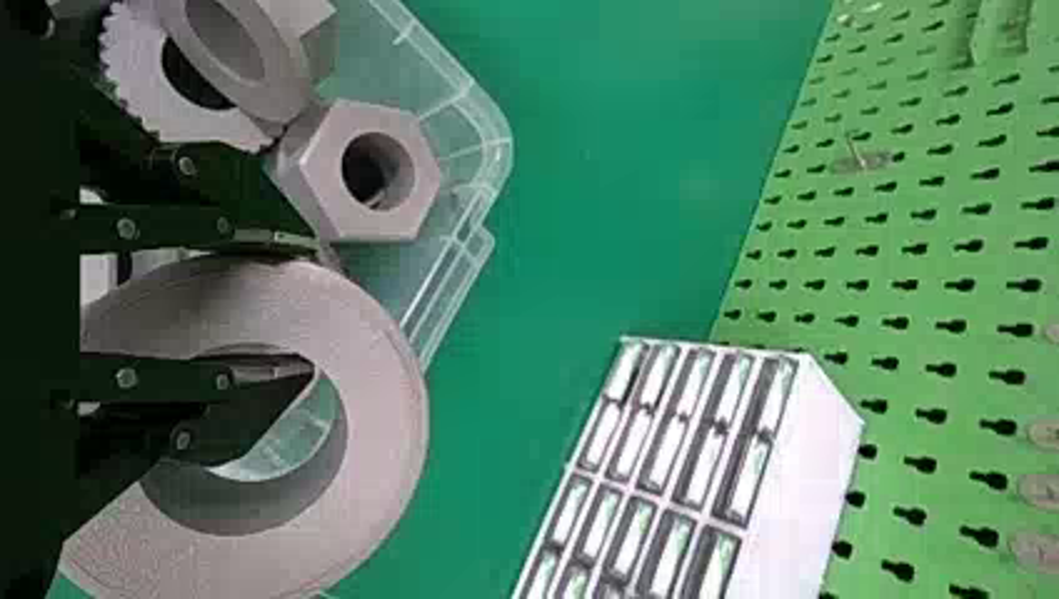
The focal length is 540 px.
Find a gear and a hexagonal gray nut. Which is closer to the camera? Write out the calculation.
Gear: pixel (181, 121), depth ≈ 32.1 cm
Hexagonal gray nut: pixel (358, 158), depth ≈ 39.9 cm
Depths: 32.1 < 39.9
Answer: gear
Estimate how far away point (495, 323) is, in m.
0.538
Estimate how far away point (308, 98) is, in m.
0.304
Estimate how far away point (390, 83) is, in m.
0.366
